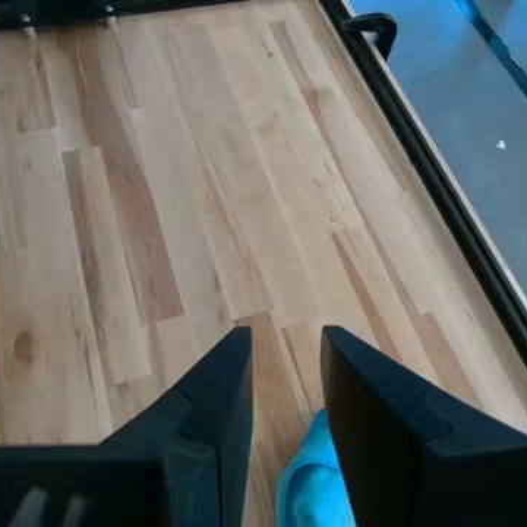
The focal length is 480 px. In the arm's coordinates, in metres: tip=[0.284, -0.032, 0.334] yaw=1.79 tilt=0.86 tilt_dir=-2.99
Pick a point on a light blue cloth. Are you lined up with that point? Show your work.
Light blue cloth: pixel (312, 498)
Going straight down, the gripper lands at: (230, 478)
Error right in the image ≈ 0.064 m
Error up in the image ≈ -0.017 m
Image right, in the arm's axes = (cos(yaw), sin(yaw)) = (cos(1.79), sin(1.79)) = (-0.217, 0.976)
Image up, in the arm's axes = (-sin(yaw), cos(yaw)) = (-0.976, -0.217)
Move = error right × image right + error up × image up = 0.064 × (-0.217, 0.976) + (-0.017) × (-0.976, -0.217) = (0.003, 0.066) m
Target = tip + move = (0.284, -0.032) + (0.003, 0.066) = (0.287, 0.034) m
Length of the move = √(0.003² + 0.066²) = 0.066 m
Lined up (within 0.02 m)? 0.066 ≥ 0.02, so no
